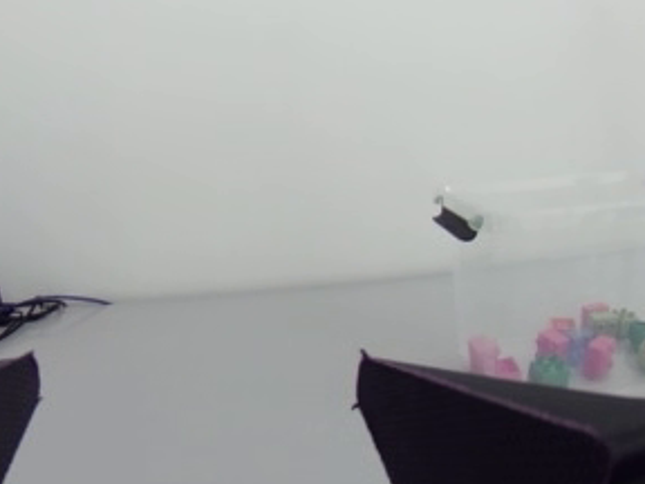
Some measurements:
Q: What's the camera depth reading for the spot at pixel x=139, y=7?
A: Depth: 27.6 inches.
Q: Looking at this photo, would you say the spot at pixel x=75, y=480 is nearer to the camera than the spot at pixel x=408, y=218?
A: yes
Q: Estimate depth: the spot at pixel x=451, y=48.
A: 29.8 inches from the camera.
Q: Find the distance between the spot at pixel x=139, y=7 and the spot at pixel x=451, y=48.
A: Close to 19.6 inches.
